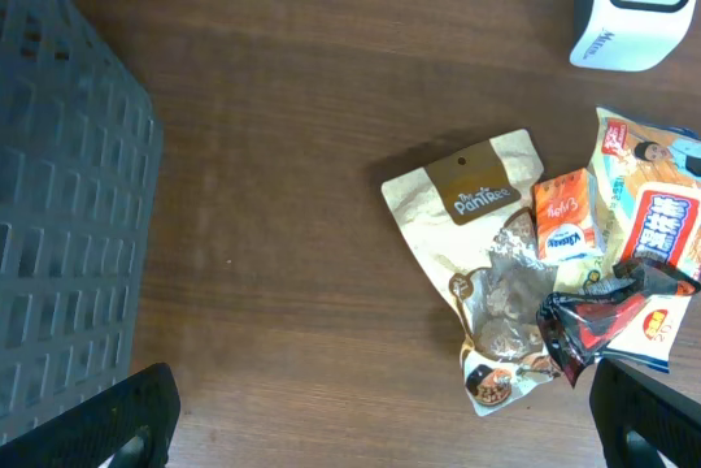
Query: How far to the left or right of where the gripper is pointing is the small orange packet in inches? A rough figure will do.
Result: 6 to the right
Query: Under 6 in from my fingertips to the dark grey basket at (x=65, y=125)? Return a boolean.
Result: False
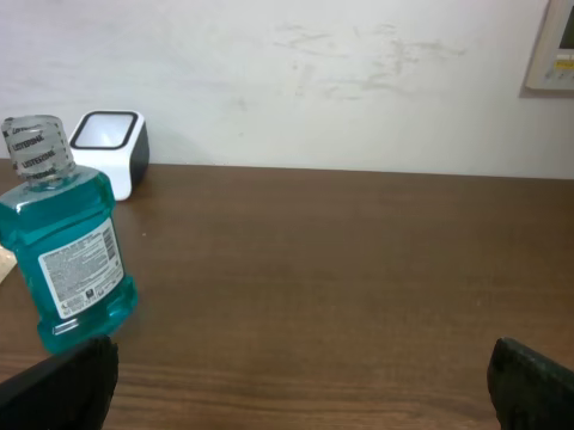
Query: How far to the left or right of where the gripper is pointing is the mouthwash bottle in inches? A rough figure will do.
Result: 6 to the left
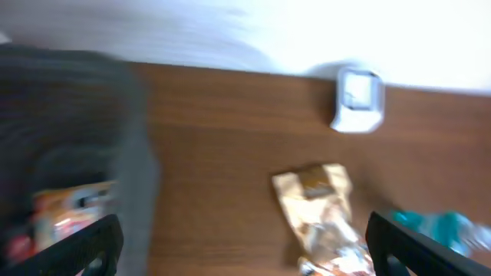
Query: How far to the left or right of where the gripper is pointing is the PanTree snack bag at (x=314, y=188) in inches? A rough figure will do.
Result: 6 to the right
